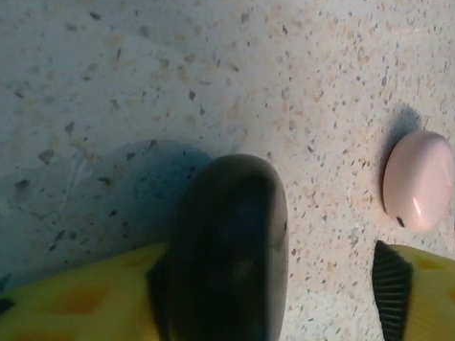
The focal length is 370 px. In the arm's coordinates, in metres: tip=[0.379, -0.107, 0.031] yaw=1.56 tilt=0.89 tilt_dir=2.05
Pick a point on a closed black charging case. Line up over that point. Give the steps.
Closed black charging case: at (228, 255)
Where the gripper would land: (278, 262)
Gap right in the picture ≈ -0.021 m
Gap up in the picture ≈ 0.011 m
Picture right, in the arm's axes = (cos(yaw), sin(yaw)) = (cos(1.56), sin(1.56)) = (0.011, 1.000)
Picture up, in the arm's axes = (-sin(yaw), cos(yaw)) = (-1.000, 0.011)
Move = gap right × picture right + gap up × picture up = -0.021 × (0.011, 1.000) + 0.011 × (-1.000, 0.011) = (-0.011, -0.021) m
New position = tip + move = (0.379, -0.107) + (-0.011, -0.021) = (0.368, -0.128) m
Distance to move = √((-0.011)² + (-0.021)²) = 0.024 m
Lined up before the move (within 0.02 m)? 0.024 ≥ 0.02, so no
